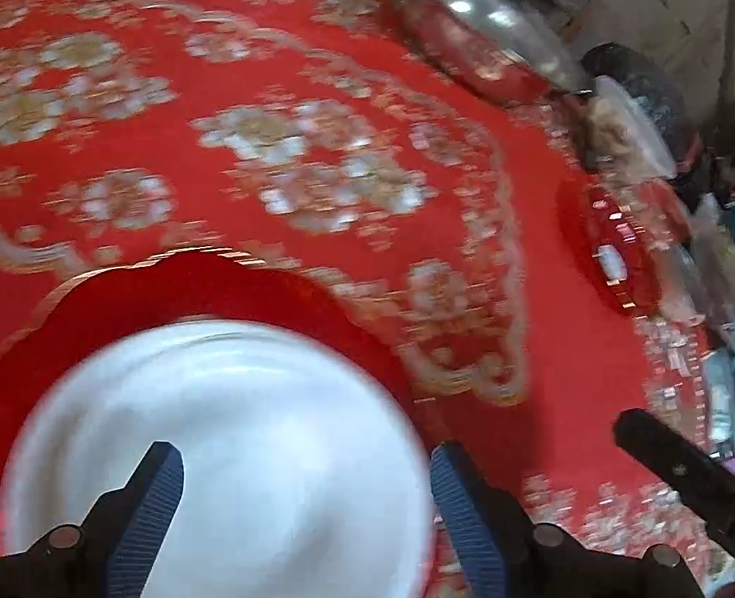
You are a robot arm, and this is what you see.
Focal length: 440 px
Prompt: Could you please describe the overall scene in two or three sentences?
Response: A shiny white, rounded dish sits in front of a red piece with a wavy, gold-coloured rim, on a red surface patterned with flowers and scrollwork. Various other items, including a shiny metallic-looking object and a small red dish, are gathered toward the right side. Dark gripper parts show along the bottom, and the picture is somewhat blurry.

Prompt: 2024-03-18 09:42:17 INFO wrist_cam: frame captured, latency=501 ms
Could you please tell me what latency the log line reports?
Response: 501 ms

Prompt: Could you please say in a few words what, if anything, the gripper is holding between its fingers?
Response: Nothing appears to be held

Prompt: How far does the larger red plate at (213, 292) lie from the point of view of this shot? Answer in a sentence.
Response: The distance from the camera to the larger red plate at (213, 292) is 6.7 inches.

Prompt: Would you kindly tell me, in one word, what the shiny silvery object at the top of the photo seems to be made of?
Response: Metal

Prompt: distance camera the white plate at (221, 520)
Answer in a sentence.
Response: The picture puts the white plate at (221, 520) at a depth of 5.9 inches.

